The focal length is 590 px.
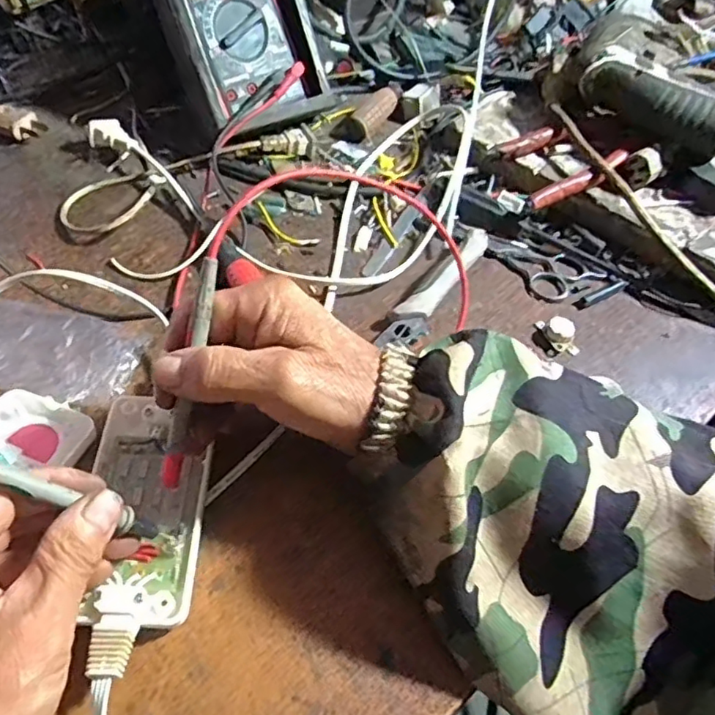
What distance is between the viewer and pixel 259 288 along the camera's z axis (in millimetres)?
272

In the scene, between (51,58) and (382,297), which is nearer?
(382,297)

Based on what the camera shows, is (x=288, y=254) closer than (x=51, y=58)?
Yes

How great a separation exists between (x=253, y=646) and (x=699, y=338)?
0.351 metres

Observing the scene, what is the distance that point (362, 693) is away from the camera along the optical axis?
10.20 inches

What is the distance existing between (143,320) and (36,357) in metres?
0.068

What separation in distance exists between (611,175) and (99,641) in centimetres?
43.4

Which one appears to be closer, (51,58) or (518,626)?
(518,626)

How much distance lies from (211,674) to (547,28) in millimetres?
618

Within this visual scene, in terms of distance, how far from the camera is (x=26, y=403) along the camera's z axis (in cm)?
33.0

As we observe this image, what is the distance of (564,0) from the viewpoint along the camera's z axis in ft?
2.023

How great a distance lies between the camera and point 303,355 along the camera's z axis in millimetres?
257

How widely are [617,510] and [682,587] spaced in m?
0.050

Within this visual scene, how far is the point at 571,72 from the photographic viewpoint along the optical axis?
0.483 metres

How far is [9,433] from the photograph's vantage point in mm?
320

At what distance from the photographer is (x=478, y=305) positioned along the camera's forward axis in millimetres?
420

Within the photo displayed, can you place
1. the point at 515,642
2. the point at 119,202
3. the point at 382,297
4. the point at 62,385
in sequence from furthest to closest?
the point at 119,202 > the point at 382,297 > the point at 62,385 > the point at 515,642

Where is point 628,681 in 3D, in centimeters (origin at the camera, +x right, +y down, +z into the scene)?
(12.9, 15.5, 27.6)

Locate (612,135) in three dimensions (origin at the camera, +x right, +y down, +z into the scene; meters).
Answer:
(0.194, -0.168, 0.474)

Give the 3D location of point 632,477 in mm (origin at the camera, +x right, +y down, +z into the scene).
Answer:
(121, 54, 263)

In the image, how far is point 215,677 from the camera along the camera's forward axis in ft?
0.848

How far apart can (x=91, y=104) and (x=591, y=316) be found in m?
0.482

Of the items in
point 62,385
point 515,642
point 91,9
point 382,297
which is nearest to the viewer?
point 515,642
